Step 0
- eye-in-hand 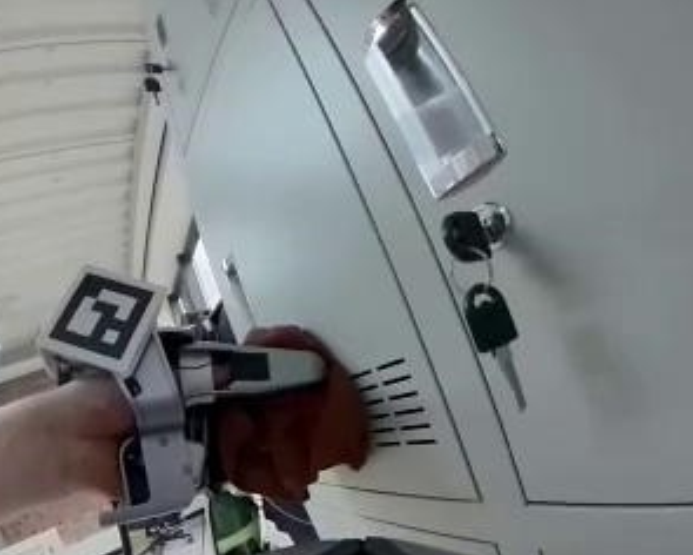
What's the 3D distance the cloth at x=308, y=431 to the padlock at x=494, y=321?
6.6 inches.
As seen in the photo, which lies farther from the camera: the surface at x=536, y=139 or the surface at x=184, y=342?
The surface at x=184, y=342.
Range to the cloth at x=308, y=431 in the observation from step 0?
9.3 inches.
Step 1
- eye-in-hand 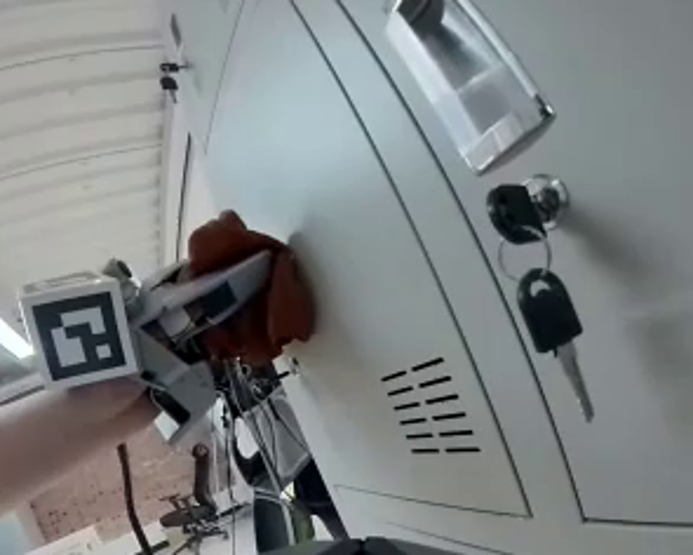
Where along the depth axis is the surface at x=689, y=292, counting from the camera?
3.4 inches.
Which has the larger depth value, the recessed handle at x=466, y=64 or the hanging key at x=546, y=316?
The recessed handle.
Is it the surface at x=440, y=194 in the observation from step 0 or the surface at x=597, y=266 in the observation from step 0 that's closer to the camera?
The surface at x=597, y=266 in the observation from step 0.
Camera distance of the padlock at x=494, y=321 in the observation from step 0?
5.0 inches.
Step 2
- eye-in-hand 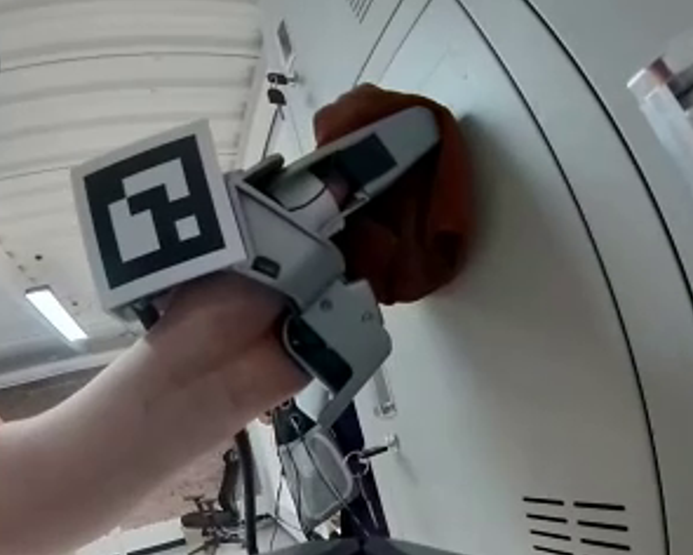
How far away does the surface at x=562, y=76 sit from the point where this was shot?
5.7 inches.
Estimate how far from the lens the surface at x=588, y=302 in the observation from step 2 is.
5.5 inches.
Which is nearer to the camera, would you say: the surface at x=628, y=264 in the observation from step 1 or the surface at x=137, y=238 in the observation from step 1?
The surface at x=628, y=264 in the observation from step 1.
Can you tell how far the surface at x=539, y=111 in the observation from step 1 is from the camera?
4.8 inches.
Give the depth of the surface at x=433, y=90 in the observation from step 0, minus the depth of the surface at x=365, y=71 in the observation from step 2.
-5.1 inches.
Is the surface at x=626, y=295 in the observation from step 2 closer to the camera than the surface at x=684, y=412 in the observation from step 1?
No.
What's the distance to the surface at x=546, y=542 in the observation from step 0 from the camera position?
5.5 inches.
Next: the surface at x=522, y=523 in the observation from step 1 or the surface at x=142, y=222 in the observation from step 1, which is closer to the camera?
The surface at x=522, y=523 in the observation from step 1.
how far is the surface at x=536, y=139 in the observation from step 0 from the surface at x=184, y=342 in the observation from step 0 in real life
8.9 inches.
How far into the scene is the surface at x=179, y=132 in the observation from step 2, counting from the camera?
5.6 inches.
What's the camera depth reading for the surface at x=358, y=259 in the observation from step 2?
8.1 inches.
